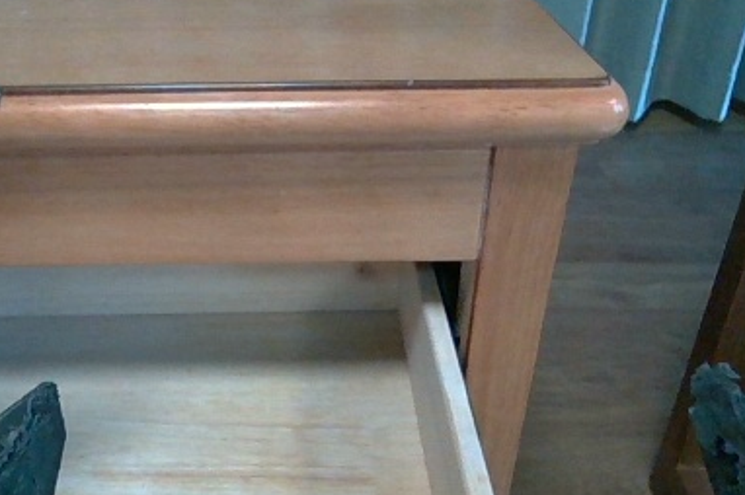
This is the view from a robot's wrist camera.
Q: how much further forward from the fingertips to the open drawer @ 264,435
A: 228 mm.
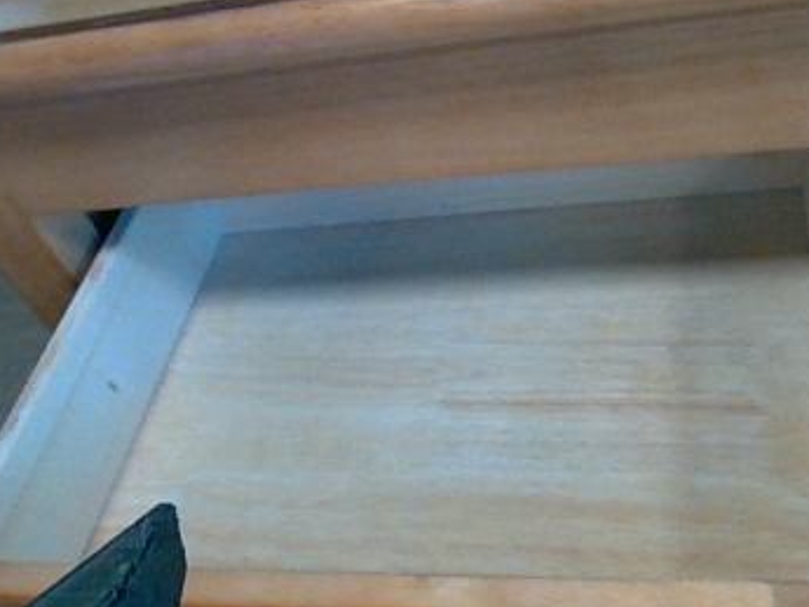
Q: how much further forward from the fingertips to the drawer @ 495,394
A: 279 mm.
